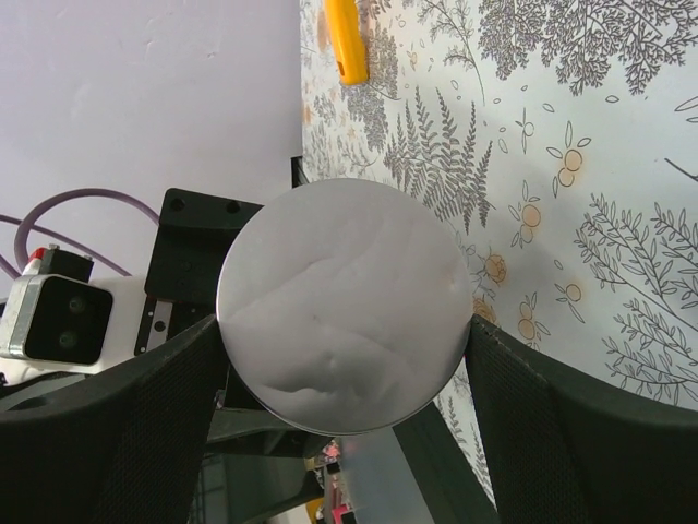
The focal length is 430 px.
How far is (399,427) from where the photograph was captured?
447 millimetres

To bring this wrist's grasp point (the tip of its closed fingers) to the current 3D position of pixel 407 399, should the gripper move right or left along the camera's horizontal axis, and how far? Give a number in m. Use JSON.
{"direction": "right", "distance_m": 0.019}

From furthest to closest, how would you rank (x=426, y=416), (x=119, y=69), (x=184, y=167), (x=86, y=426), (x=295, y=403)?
(x=184, y=167) > (x=119, y=69) > (x=426, y=416) > (x=295, y=403) > (x=86, y=426)

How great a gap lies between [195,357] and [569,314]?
16.5cm

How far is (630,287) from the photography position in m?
0.164

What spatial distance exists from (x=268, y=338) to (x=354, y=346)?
0.025m

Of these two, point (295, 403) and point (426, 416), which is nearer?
point (295, 403)

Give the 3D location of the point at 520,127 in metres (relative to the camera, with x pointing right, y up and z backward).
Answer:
(0.084, 0.068, -0.209)

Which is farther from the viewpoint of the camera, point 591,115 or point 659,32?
point 591,115

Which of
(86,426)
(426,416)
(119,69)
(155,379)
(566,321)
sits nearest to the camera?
(86,426)

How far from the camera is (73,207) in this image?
683 millimetres

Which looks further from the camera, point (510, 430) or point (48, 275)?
point (48, 275)

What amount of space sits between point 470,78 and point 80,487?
0.251 m

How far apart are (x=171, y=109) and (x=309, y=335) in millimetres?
635

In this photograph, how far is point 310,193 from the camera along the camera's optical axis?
136mm

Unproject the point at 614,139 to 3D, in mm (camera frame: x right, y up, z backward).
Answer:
(101, 48, -161)

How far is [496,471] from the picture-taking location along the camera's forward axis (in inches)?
4.50

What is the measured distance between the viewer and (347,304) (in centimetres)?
12.9

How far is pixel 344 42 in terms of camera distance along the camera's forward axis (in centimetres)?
36.2

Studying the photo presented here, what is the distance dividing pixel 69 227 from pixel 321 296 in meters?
0.732

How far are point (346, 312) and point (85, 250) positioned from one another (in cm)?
72.0

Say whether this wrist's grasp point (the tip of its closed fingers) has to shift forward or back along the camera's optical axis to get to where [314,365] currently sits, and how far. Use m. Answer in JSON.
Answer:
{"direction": "back", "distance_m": 0.023}

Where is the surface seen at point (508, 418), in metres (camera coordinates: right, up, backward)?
(0.039, -0.037, -0.105)

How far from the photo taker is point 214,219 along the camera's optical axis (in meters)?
0.232

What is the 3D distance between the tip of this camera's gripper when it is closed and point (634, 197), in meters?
0.116

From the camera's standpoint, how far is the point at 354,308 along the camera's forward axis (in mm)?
129

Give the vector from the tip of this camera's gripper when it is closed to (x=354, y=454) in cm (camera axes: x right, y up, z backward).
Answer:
(1.0, -27.8, -52.8)
